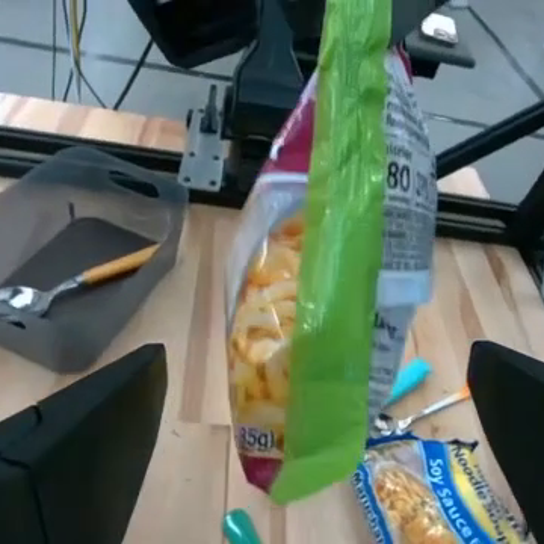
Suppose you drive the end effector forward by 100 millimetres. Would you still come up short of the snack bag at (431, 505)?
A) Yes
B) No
A
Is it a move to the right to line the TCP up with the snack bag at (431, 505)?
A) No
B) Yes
B
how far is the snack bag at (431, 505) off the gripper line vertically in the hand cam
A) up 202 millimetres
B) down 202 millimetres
B
